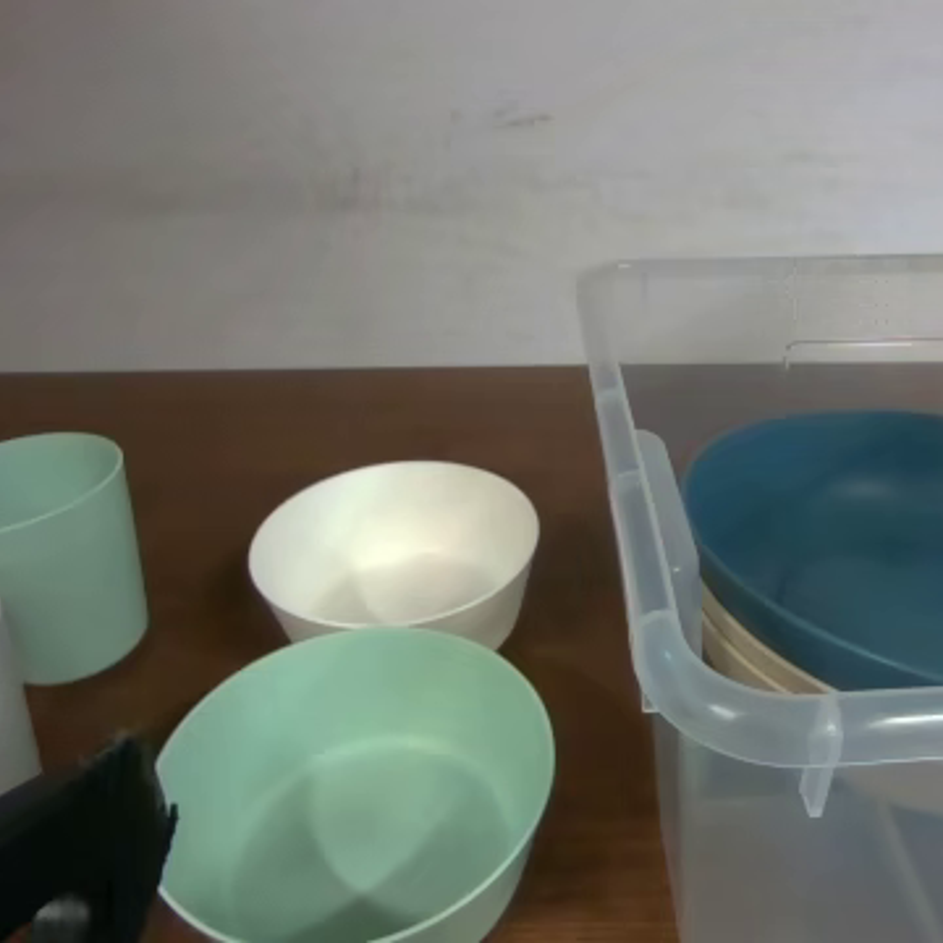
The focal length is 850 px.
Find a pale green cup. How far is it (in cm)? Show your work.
Pixel: (37, 475)
Endpoints: (1, 444), (40, 681)
Apparent size = √((40 − 1)² + (681 − 444)²) = 240 px
Physical size ≈ 9.9 cm
Depth = focal length × physical size / apparent size = 850 × 9.9 / 240 = 35.1 cm
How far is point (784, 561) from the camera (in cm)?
35.7
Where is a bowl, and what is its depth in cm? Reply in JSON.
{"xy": [399, 546], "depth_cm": 40.3}
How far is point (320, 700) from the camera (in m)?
0.30
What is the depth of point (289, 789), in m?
0.29
